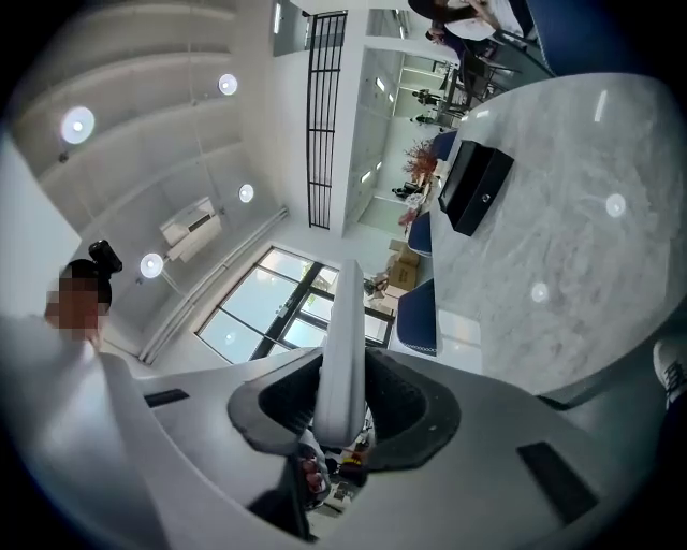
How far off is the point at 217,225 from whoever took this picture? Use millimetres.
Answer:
~3638 millimetres
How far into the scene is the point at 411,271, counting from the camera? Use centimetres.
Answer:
~333.2 centimetres
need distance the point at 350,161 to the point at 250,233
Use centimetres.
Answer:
~352.8 centimetres
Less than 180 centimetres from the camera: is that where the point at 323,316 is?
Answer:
no
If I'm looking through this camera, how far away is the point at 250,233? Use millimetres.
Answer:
~4515 millimetres
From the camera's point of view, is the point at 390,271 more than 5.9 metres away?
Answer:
no
